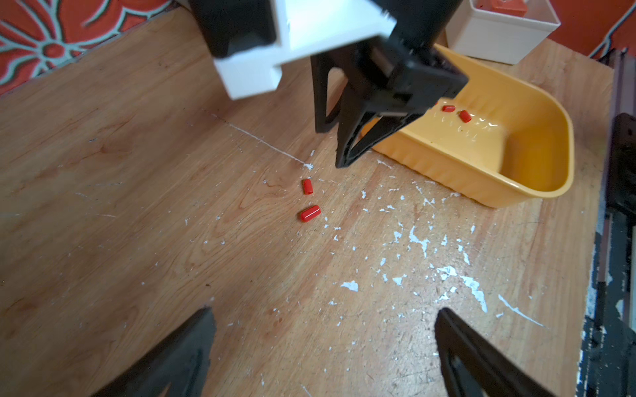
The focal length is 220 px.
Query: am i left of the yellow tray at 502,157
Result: yes
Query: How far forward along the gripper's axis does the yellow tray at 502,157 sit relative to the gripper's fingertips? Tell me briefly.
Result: 9.6 inches along the approach axis.
